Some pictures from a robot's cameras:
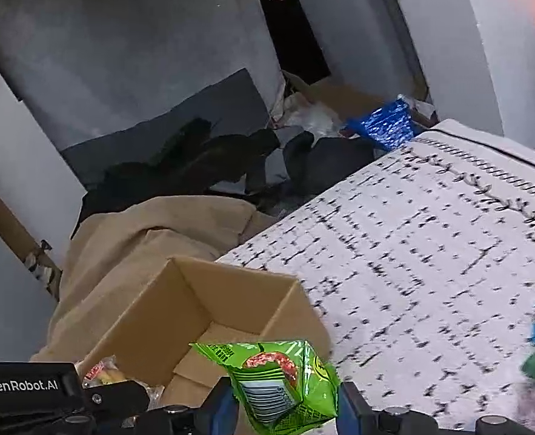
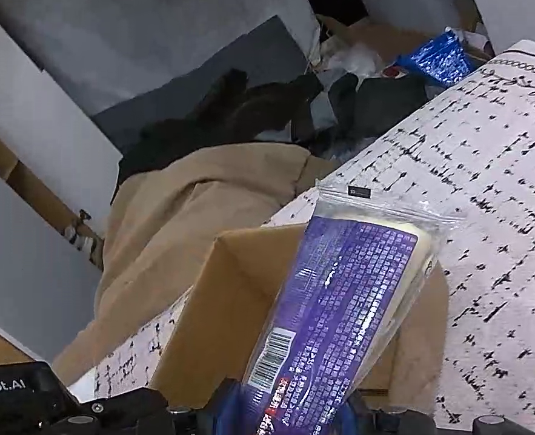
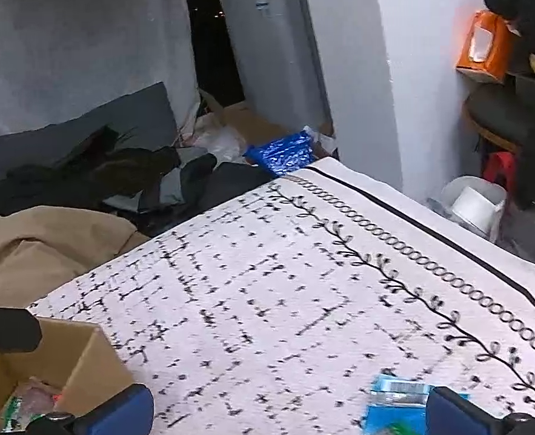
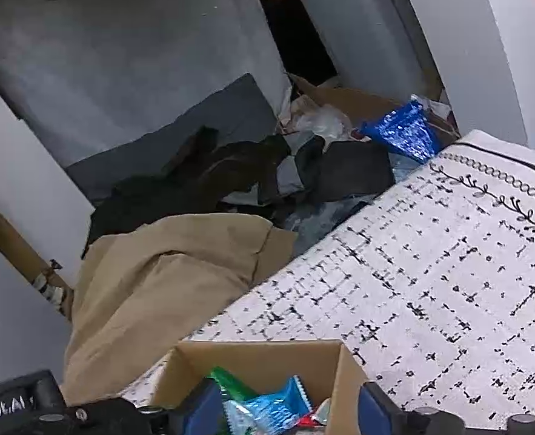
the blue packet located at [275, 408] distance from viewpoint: 31 cm.
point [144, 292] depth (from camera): 74 cm.
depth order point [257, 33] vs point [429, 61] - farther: Point [257, 33].
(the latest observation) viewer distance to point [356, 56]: 139 cm.
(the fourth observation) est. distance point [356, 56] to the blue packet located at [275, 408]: 131 cm.
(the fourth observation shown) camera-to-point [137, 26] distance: 162 cm.
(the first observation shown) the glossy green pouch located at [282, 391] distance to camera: 13 cm.
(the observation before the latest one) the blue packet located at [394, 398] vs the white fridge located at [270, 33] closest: The blue packet.
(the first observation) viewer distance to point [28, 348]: 114 cm.
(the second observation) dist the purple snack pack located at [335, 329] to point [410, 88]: 122 cm.
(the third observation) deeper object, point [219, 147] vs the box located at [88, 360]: Point [219, 147].
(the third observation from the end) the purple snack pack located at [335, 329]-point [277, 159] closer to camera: The purple snack pack located at [335, 329].
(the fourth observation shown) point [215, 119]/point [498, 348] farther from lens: Point [215, 119].
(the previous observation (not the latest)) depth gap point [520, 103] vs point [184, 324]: 31 cm.
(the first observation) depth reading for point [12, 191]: 162 cm.
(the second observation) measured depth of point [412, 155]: 42 cm.
